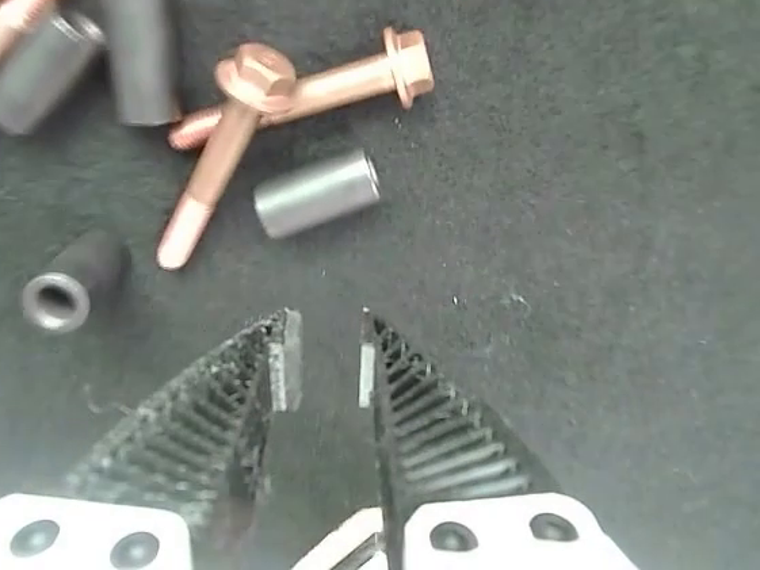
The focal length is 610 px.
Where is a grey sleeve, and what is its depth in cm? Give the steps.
Location: (316, 191)
Edges: (256, 216), (376, 171)
Apparent size = √((376 − 256)² + (216 − 171)²) = 128 px
Physical size ≈ 3.9 cm
Distance = focal length × physical size ÷ apparent size = 610 × 3.9 ÷ 128 = 18.6 cm
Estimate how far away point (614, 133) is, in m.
0.19
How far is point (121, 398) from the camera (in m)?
0.24
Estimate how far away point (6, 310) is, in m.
0.23
